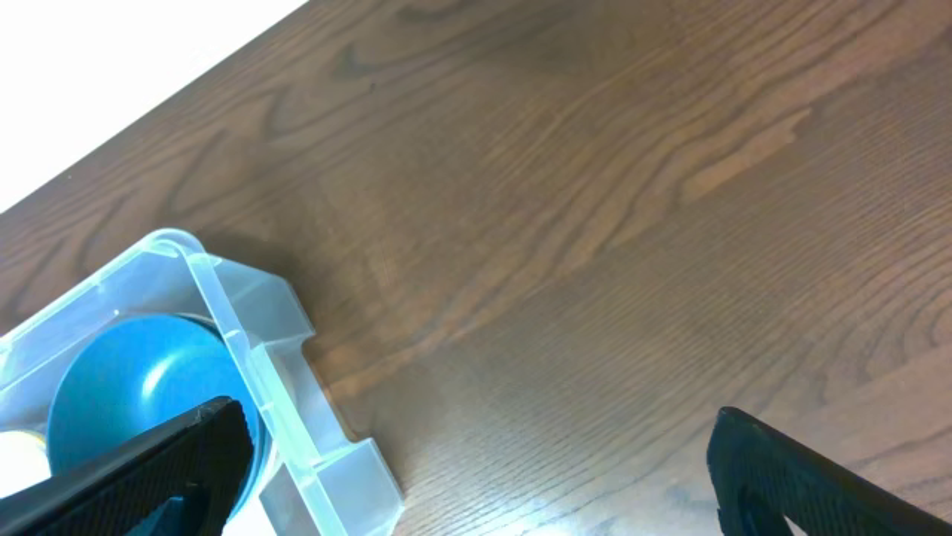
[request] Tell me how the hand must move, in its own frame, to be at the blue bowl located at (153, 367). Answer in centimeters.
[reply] Left 25.6 centimeters, down 16.1 centimeters and forward 24.1 centimeters
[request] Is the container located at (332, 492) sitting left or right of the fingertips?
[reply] Left
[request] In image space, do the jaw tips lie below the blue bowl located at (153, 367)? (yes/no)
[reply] Yes
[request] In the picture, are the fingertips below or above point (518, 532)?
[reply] Above
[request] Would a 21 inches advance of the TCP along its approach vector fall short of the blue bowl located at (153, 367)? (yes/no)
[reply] No
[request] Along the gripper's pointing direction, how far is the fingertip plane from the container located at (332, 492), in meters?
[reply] 0.146 meters
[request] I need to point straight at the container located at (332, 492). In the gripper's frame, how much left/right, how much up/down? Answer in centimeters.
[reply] Left 8.9 centimeters and down 18.6 centimeters
